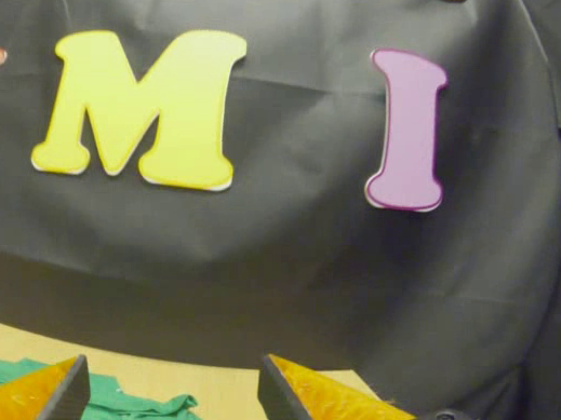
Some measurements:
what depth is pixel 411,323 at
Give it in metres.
Approx. 0.556m

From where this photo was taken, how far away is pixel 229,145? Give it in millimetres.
Approx. 504mm

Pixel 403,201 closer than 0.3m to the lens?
No

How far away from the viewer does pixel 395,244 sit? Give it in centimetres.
Approx. 53.7cm

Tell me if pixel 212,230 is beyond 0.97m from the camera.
No

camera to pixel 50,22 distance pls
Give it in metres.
Approx. 0.478m

